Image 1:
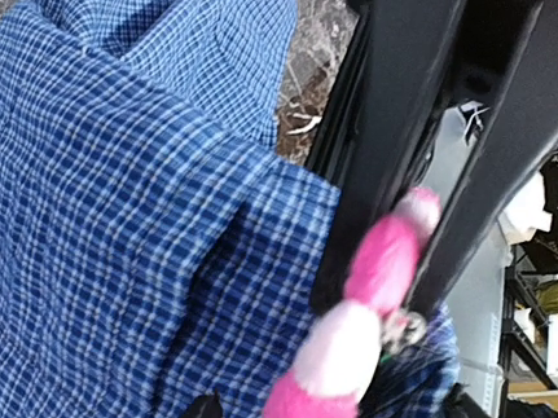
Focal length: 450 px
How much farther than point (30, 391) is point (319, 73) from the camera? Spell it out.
Thirty-two centimetres.

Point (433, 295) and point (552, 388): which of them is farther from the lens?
Point (552, 388).

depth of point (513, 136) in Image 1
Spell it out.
Seven centimetres.

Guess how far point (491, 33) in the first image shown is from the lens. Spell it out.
Ten centimetres.

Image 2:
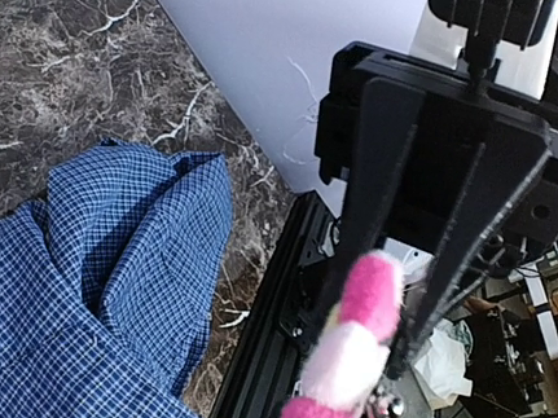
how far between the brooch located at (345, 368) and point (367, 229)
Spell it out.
Five centimetres.

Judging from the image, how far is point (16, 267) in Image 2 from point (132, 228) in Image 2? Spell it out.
Thirteen centimetres.

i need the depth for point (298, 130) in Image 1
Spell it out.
Forty-four centimetres.

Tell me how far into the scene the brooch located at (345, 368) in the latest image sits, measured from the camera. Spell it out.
Seven centimetres.

